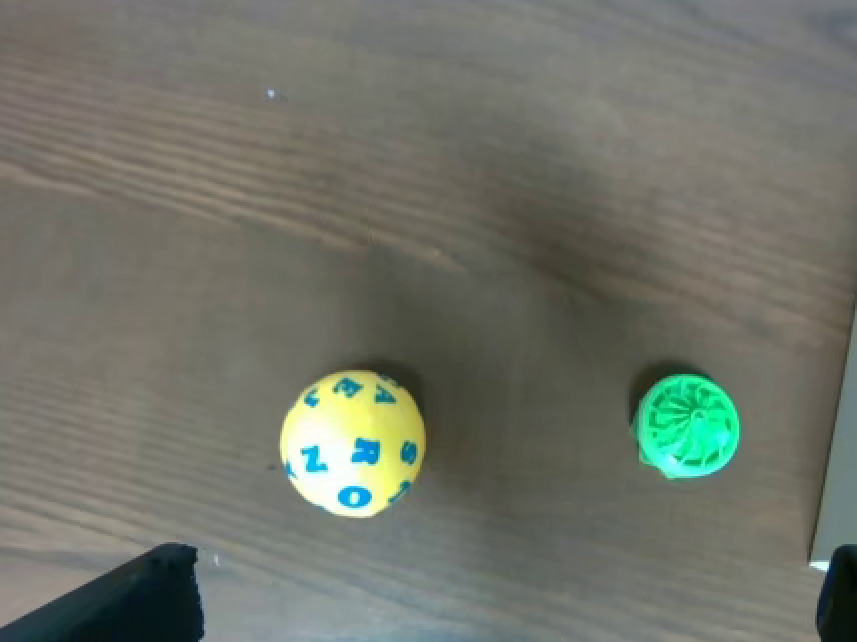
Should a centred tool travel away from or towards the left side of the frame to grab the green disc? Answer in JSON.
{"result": "away from"}
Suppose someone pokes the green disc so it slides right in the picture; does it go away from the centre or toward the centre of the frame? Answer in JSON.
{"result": "away from the centre"}
